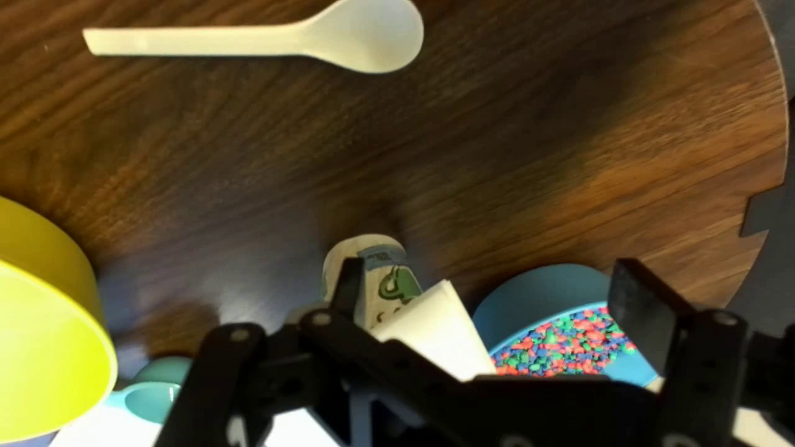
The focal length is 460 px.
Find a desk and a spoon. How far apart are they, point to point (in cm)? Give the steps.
Desk: pixel (497, 142), depth ≈ 27.2 cm
Spoon: pixel (254, 41), depth ≈ 20.7 cm
Offset in the image plane ≈ 12.9 cm
Depth offset = 27.2 − 20.7 = 6.5 cm
Straight-line distance = √(offset in the image plane² + depth offset²) = √(12.9² + 6.5²) = 14.4 cm
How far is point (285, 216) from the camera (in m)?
0.28
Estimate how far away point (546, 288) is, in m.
0.32
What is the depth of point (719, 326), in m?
0.11
